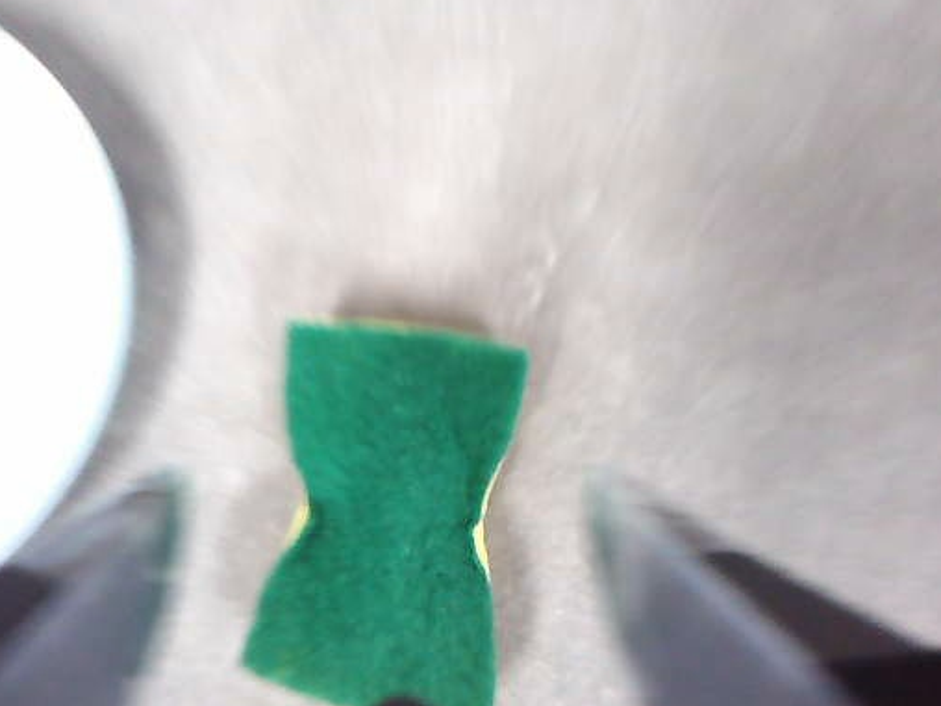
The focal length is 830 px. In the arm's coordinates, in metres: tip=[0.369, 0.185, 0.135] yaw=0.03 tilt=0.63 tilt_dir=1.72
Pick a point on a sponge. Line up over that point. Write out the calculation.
Sponge: at (376, 608)
Spot straight below the gripper: (413, 506)
Gap right in the picture: about -0.010 m
Gap up in the picture: about -0.026 m
Picture right, in the arm's axes = (cos(yaw), sin(yaw)) = (cos(0.03), sin(0.03)) = (1.000, 0.030)
Picture up, in the arm's axes = (-sin(yaw), cos(yaw)) = (-0.030, 1.000)
Move = gap right * picture right + gap up * picture up = -0.010 * (1.000, 0.030) + (-0.026) * (-0.030, 1.000) = (-0.009, -0.026) m
Target = tip + move = (0.369, 0.185) + (-0.009, -0.026) = (0.360, 0.159) m
Distance to move = sqrt((-0.009)^2 + (-0.026)^2) = 0.028 m
Lined up to begin with (within 0.02 m)? 0.028 >= 0.02, so no
